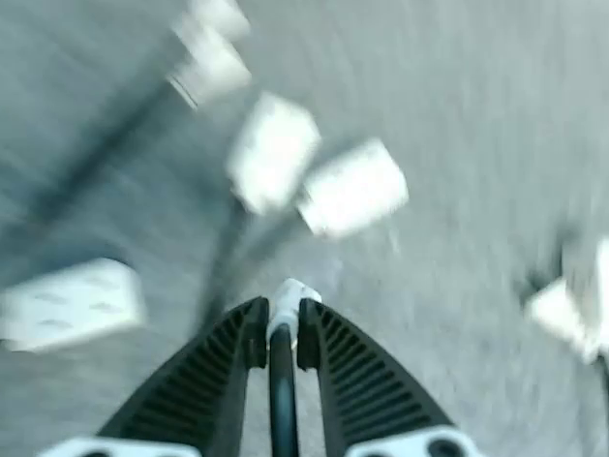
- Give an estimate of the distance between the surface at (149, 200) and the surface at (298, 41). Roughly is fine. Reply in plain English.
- Close to 133 mm.
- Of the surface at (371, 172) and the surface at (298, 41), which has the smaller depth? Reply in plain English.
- The surface at (371, 172), I think.
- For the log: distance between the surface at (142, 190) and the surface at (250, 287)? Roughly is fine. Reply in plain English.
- Roughly 77 mm.
